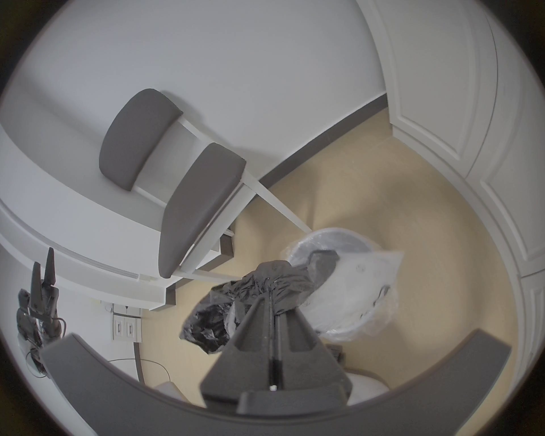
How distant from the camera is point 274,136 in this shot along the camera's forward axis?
25.56 inches

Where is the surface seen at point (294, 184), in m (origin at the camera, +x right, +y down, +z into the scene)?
(0.115, -0.180, 0.778)

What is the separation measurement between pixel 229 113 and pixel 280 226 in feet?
1.830

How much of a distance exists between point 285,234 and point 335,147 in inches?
21.20

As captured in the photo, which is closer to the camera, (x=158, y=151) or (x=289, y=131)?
(x=158, y=151)

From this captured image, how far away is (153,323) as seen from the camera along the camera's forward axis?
45.80 inches

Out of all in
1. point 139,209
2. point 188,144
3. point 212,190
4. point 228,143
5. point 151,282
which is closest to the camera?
point 212,190

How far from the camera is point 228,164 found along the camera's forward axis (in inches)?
12.07

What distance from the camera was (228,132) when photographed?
0.573 meters

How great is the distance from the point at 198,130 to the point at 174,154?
174 millimetres

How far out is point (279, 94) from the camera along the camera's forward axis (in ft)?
1.635

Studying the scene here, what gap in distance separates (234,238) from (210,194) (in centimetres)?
61.1

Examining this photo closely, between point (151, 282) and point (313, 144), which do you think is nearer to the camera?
point (313, 144)

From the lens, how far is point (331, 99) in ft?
1.811

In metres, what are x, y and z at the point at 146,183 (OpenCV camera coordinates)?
(-0.577, -0.157, 0.529)

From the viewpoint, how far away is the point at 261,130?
610 millimetres

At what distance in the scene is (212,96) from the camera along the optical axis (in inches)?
17.17

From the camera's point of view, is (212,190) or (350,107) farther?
(350,107)

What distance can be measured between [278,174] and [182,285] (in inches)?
44.95

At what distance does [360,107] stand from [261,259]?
0.966 metres

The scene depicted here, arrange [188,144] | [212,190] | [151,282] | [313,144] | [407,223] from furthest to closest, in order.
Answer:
[151,282]
[313,144]
[188,144]
[407,223]
[212,190]

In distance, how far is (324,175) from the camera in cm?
68.8

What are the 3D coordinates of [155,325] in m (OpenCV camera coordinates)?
(-1.309, 1.188, 1.122)
